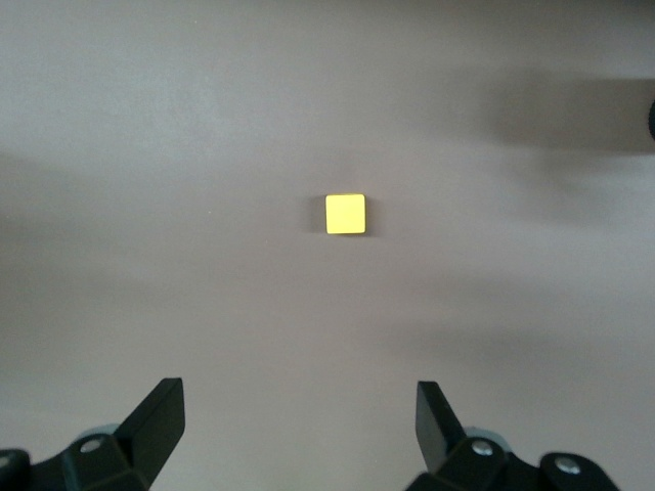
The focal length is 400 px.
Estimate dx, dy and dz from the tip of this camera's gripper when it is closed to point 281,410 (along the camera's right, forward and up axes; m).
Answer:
(-0.065, 0.456, -0.197)

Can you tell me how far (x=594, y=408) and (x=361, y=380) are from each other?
356 mm

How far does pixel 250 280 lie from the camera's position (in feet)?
1.923

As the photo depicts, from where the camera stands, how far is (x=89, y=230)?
0.584 m

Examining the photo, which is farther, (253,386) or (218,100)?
(253,386)

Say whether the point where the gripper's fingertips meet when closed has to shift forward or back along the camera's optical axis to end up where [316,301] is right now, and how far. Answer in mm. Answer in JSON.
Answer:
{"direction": "forward", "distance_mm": 423}

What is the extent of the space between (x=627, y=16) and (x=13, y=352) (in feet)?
3.295

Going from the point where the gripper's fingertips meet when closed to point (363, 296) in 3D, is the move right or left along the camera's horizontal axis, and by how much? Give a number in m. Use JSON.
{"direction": "right", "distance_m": 0.060}

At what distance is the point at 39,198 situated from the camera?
1.901 ft

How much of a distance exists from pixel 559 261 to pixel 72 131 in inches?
28.33

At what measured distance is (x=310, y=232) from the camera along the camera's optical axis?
570mm

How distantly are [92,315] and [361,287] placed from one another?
1.367 ft

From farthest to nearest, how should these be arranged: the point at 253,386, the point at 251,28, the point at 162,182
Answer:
1. the point at 253,386
2. the point at 162,182
3. the point at 251,28

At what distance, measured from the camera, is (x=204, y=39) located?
20.90 inches

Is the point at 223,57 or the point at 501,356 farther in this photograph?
the point at 501,356

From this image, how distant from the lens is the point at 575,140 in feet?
1.745

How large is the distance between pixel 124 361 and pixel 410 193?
509mm

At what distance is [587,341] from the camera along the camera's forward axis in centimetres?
57.9

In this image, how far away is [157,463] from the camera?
126 millimetres

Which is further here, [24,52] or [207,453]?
[207,453]

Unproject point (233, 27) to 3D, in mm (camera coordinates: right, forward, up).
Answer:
(-129, 527, 295)

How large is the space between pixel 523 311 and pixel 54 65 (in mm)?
751

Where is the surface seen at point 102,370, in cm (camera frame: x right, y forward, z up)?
(-36.0, 62.3, -19.6)

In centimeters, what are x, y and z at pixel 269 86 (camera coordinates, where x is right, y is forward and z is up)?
(-8.2, 53.8, 21.9)

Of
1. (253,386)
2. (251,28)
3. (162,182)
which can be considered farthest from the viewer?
(253,386)

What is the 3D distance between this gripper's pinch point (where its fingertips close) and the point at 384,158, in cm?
43.4

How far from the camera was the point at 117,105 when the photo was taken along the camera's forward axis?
0.551 meters
